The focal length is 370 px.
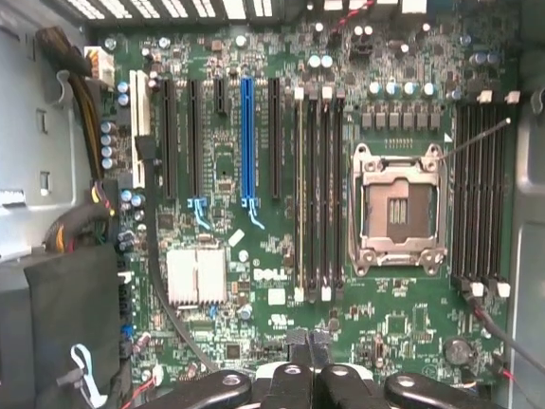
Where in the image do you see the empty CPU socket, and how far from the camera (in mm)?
[397,209], 288 mm

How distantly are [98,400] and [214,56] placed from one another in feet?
0.811

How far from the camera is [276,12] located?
0.273 meters

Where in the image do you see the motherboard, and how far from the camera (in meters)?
(264, 269), 0.298 meters

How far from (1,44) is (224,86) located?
135mm

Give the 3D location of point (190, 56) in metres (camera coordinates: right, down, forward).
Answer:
(-0.063, -0.114, 0.292)

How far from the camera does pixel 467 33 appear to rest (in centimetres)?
28.4

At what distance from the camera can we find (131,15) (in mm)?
276

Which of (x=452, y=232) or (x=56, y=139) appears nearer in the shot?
(x=56, y=139)

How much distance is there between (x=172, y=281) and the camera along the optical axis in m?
0.291

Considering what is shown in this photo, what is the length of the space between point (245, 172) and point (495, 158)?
0.194 metres

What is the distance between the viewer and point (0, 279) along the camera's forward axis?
0.177 metres

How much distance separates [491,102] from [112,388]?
0.353 meters

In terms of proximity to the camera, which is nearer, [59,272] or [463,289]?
[59,272]

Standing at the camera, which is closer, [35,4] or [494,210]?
[35,4]

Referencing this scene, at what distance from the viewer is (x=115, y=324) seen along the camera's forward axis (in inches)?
10.69

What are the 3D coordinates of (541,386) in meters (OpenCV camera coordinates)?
(0.194, 0.131, 0.257)

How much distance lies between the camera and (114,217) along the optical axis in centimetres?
28.7

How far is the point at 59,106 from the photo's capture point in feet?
0.843
